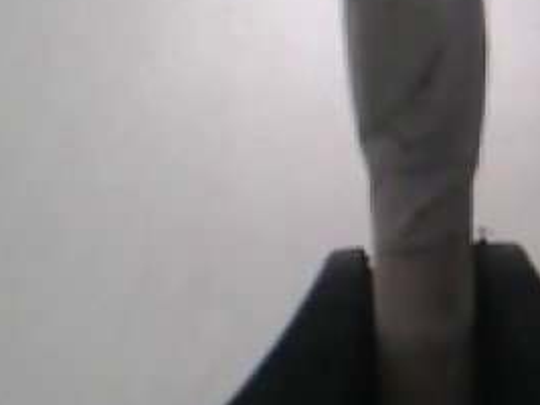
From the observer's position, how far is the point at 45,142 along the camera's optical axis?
0.355 m

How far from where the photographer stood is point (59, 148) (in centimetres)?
35.4

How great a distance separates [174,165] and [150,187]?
1.2cm

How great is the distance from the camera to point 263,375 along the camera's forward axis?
92mm

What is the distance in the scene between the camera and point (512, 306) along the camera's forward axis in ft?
0.321

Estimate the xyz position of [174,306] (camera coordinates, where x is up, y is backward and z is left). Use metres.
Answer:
(-0.030, -0.316, 0.028)

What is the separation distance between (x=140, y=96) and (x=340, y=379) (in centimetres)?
29.1

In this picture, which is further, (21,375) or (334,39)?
(334,39)

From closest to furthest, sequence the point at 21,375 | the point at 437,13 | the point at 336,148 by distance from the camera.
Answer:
the point at 437,13, the point at 21,375, the point at 336,148

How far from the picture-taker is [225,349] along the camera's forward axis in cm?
30.7

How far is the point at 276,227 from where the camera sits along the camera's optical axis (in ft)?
1.097

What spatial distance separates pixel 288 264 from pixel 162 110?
0.080m

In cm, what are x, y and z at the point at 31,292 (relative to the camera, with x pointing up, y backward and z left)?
(-2.5, -31.9, 7.0)

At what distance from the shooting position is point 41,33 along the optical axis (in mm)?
390

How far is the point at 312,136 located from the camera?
1.182 ft

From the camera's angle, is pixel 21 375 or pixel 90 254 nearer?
pixel 21 375

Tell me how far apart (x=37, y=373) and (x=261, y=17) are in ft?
0.544

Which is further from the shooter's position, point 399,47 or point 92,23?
point 92,23

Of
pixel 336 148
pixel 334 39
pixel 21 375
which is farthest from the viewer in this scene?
pixel 334 39

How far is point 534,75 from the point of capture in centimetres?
38.2

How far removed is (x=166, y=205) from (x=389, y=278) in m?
0.245

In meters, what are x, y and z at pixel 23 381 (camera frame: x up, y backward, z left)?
(-0.048, -0.300, 0.067)

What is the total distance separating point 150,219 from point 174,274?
0.076 feet
